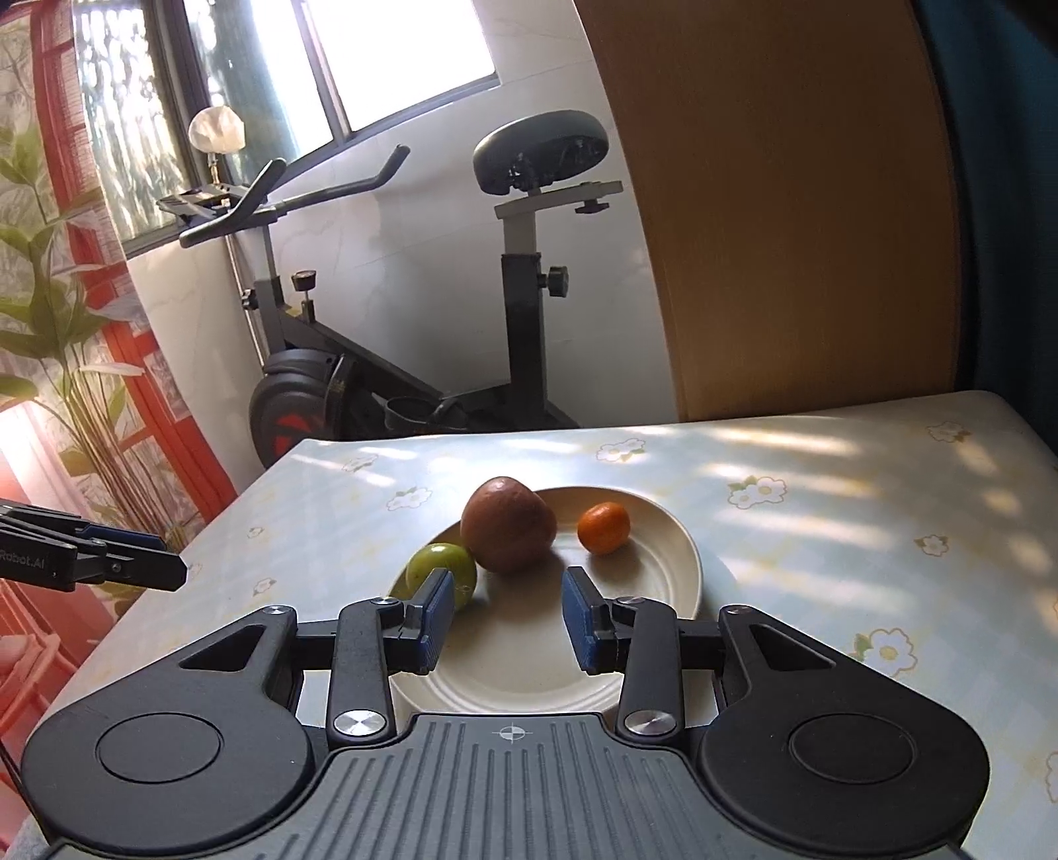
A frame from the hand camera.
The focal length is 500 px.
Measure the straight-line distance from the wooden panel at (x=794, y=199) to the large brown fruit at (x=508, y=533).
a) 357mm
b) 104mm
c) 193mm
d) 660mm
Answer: a)
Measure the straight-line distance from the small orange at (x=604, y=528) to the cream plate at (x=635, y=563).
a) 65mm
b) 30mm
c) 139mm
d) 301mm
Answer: b)
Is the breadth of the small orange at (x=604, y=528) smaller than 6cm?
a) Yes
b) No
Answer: a)
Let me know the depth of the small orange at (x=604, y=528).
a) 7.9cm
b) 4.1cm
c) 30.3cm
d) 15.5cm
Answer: c)
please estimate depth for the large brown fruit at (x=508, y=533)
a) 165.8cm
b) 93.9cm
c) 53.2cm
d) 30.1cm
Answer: d)
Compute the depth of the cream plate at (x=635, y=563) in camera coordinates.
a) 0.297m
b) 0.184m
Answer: a)
